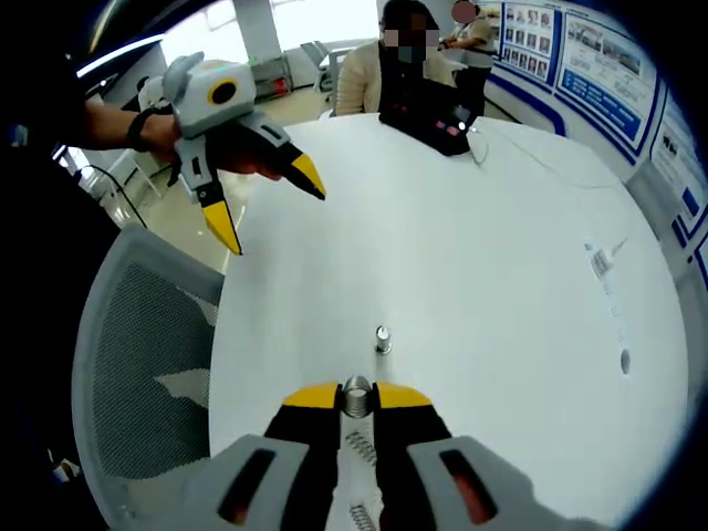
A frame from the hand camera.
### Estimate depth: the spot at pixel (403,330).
around 233 millimetres

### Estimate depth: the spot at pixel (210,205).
around 154 millimetres

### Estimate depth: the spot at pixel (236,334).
around 244 millimetres

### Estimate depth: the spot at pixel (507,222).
around 292 millimetres

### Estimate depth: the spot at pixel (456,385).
around 197 millimetres

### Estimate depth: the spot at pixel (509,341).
around 211 millimetres

